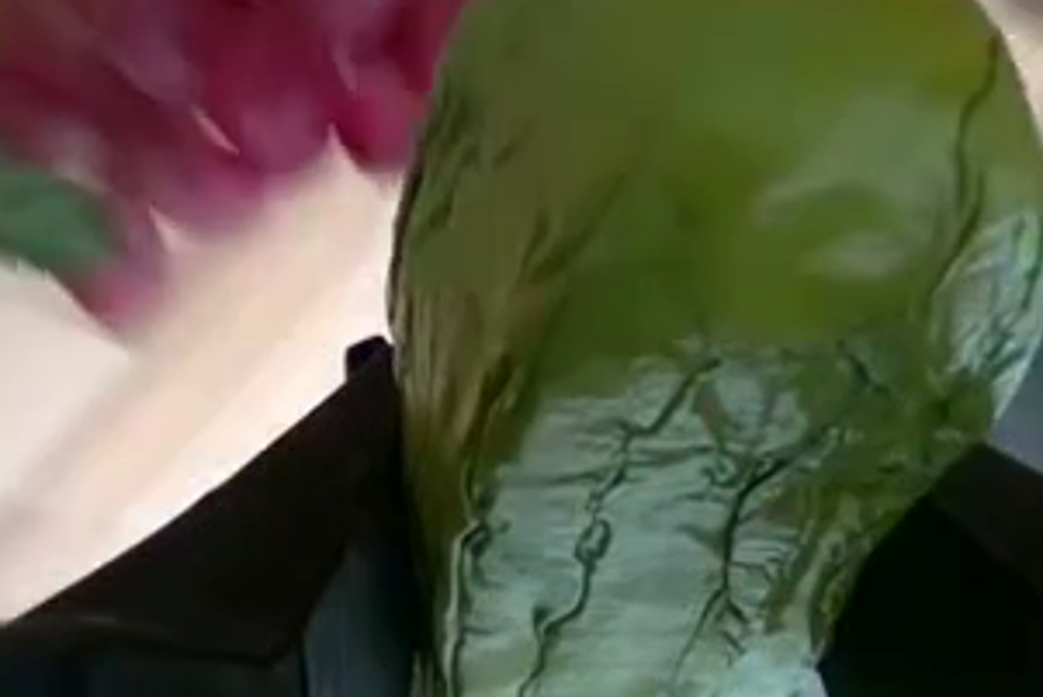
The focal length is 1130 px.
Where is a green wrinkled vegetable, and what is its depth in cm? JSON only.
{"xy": [729, 237], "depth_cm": 6.4}
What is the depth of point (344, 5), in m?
0.163
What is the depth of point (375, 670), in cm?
7.7
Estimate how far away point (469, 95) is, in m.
0.079
